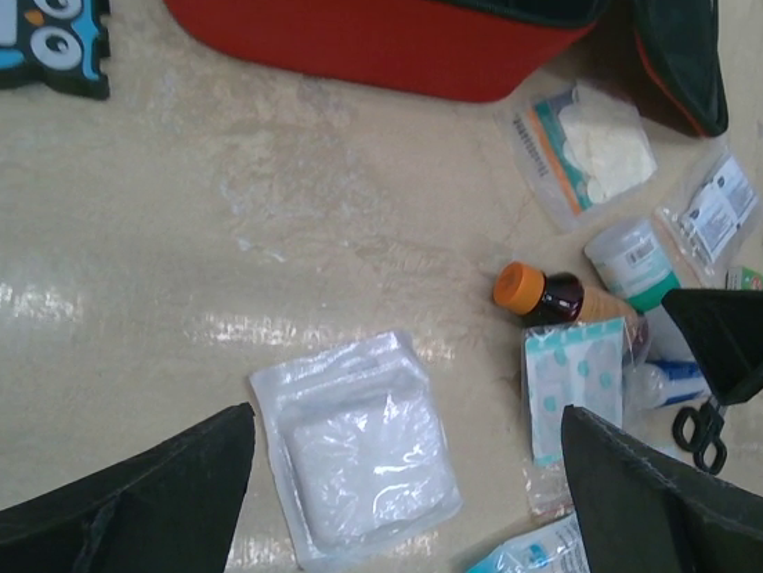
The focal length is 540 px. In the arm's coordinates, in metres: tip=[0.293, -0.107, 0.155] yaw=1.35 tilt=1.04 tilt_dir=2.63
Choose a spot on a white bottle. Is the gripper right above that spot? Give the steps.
White bottle: pixel (653, 384)
Where the gripper would land: (291, 407)
Gap right in the image ≈ 0.241 m
Gap up in the image ≈ 0.016 m
Image right, in the arm's axes = (cos(yaw), sin(yaw)) = (cos(1.35), sin(1.35)) = (0.219, 0.976)
Image up, in the arm's axes = (-sin(yaw), cos(yaw)) = (-0.976, 0.219)
Move = gap right × image right + gap up × image up = 0.241 × (0.219, 0.976) + 0.016 × (-0.976, 0.219) = (0.037, 0.239) m
Target = tip + move = (0.293, -0.107) + (0.037, 0.239) = (0.330, 0.132) m
Length of the move = √(0.037² + 0.239²) = 0.242 m
Lined up (within 0.02 m)? 0.242 ≥ 0.02, so no
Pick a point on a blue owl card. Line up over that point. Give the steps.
Blue owl card: pixel (44, 35)
Where the gripper would land: (291, 407)
Gap right in the image ≈ -0.114 m
Gap up in the image ≈ 0.157 m
Image right, in the arm's axes = (cos(yaw), sin(yaw)) = (cos(1.35), sin(1.35)) = (0.219, 0.976)
Image up, in the arm's axes = (-sin(yaw), cos(yaw)) = (-0.976, 0.219)
Move = gap right × image right + gap up × image up = -0.114 × (0.219, 0.976) + 0.157 × (-0.976, 0.219) = (-0.178, -0.077) m
Target = tip + move = (0.293, -0.107) + (-0.178, -0.077) = (0.115, -0.184) m
Length of the move = √((-0.178)² + (-0.077)²) = 0.194 m
Lined up before the move (within 0.02 m)? 0.194 ≥ 0.02, so no
